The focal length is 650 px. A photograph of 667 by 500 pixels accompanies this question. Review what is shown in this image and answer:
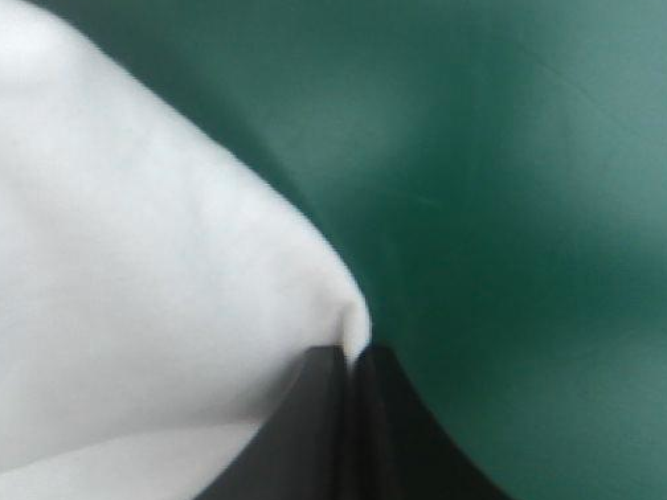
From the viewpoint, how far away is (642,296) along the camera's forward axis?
10.1cm

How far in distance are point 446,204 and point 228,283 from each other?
4.0cm

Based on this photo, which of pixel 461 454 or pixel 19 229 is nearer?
pixel 461 454

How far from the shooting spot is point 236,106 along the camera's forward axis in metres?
0.10

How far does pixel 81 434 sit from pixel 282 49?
0.269 ft

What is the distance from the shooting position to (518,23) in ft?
0.30

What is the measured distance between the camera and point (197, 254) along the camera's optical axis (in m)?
0.11

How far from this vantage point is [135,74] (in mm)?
104

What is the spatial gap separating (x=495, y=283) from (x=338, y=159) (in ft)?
0.11

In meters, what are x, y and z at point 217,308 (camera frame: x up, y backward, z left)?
(-0.010, -0.115, 0.020)

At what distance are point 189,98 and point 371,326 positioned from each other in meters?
0.05

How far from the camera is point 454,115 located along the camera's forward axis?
3.79 inches

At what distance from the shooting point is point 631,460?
0.11 meters

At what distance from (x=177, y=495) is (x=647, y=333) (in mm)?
89

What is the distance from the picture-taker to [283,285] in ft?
0.37

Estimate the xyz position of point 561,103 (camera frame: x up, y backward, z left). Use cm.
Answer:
(2.1, -9.3, -3.3)

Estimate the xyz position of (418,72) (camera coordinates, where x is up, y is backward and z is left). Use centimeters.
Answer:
(2.6, -9.5, -1.3)

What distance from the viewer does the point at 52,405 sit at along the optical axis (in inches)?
4.91

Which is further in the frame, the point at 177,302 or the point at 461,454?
the point at 177,302

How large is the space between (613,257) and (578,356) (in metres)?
0.02

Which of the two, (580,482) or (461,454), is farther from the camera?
(580,482)
